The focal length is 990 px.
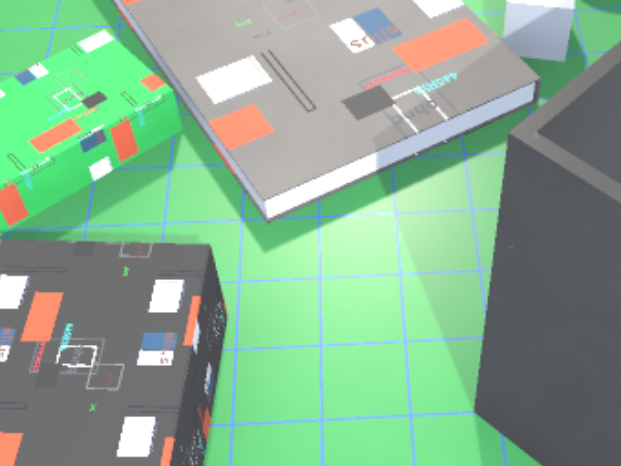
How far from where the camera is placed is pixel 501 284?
0.346 meters

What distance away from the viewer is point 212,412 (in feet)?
1.427

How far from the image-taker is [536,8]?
1.779ft

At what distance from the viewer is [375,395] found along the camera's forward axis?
17.08 inches

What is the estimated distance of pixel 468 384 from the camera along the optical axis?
0.434m

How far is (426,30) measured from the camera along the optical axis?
1.844 ft

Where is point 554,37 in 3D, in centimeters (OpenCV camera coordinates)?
(13.7, -11.0, 55.4)

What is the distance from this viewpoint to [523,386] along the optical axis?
37.8cm

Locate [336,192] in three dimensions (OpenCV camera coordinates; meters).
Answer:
(0.014, -0.021, 0.512)

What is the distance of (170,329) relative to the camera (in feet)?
1.307

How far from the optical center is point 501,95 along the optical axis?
1.722 feet

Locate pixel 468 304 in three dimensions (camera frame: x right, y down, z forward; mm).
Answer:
(75, 34, 462)
